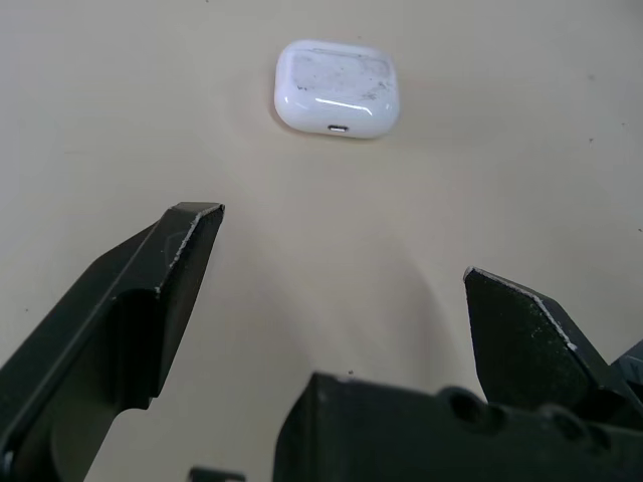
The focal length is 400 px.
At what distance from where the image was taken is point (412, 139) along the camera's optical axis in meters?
0.145

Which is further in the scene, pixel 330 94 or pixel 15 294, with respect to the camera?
pixel 330 94

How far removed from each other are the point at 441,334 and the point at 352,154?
68 mm

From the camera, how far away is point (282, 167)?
0.137m

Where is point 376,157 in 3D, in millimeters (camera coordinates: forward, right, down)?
(141, 19, -30)

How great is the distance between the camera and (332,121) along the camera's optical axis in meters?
0.143

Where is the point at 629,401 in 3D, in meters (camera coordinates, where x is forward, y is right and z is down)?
(0.063, 0.050, 0.026)

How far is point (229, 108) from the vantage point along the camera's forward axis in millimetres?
147

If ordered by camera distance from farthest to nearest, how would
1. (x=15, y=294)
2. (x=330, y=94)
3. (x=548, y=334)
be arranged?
(x=330, y=94) > (x=15, y=294) > (x=548, y=334)

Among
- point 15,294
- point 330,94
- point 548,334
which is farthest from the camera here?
point 330,94

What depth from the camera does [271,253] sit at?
4.82 inches

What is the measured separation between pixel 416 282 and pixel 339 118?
0.215 ft

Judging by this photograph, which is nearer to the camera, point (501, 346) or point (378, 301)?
point (501, 346)

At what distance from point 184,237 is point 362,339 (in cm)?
6.3

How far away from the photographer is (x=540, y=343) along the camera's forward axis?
76 millimetres

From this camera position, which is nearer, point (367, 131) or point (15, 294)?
point (15, 294)

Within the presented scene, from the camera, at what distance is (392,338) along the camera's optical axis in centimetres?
11.5

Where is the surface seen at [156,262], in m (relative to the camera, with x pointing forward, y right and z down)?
(0.066, -0.028, 0.004)

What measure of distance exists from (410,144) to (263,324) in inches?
3.30

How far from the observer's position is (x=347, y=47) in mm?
153

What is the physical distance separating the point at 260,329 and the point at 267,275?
17mm

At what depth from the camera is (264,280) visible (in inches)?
4.64

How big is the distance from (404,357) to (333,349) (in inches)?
0.81
